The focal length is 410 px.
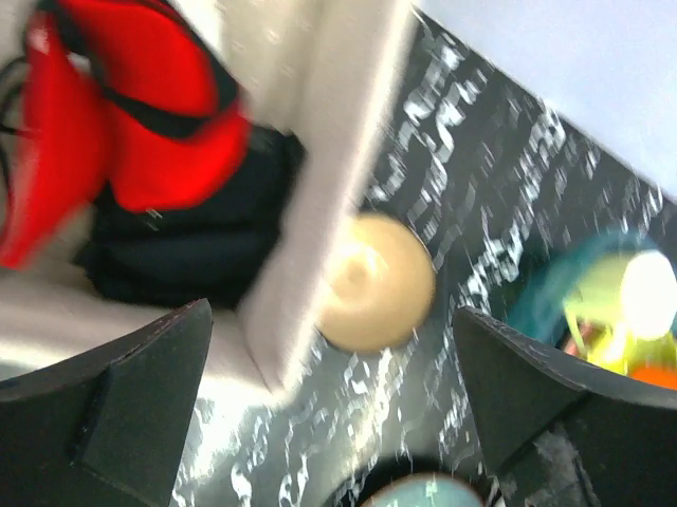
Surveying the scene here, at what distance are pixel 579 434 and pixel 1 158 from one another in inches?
15.55

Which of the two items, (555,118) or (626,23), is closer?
(626,23)

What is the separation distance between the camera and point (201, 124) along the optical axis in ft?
0.81

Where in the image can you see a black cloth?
(180, 254)

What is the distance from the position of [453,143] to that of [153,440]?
436mm

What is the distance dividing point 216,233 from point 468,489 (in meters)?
0.41

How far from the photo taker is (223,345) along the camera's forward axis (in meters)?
0.27

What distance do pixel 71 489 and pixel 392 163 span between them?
1.331ft

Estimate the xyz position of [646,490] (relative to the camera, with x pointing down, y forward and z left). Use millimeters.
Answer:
(34, 60, -45)

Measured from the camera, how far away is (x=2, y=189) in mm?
310

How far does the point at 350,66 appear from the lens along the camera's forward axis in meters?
0.28

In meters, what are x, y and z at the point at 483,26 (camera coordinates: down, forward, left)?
(-0.239, 0.423, -0.149)

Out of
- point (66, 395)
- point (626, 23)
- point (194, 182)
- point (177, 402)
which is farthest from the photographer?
point (626, 23)

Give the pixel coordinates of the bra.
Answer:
(138,116)

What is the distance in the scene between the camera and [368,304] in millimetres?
409

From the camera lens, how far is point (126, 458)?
8.9 cm

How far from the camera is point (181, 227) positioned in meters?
0.29

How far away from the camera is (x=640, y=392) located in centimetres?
7.3

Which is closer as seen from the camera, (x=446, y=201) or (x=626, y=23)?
(x=626, y=23)
